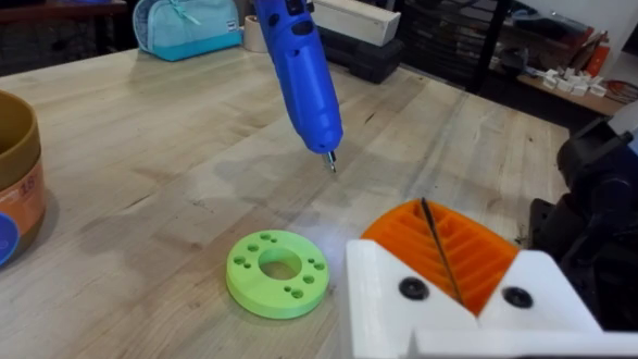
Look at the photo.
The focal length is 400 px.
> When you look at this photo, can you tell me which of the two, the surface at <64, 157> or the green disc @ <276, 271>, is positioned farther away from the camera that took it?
The farther one is the surface at <64, 157>.
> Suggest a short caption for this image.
Robot gripper at a wooden workbench
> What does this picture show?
A blue pen-shaped tool with a metal tip hangs over a light wooden table near a green disc with holes, with a white and orange gripper in the foreground.
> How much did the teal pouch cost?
The photo doesn't show what the pouch cost.
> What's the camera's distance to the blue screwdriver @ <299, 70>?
Roughly 31.1 centimetres from the viewpoint.
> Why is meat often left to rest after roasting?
Resting helps the meat keep more of its juices when it is cut.
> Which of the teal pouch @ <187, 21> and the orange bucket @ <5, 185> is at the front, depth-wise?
The orange bucket is the nearer one.
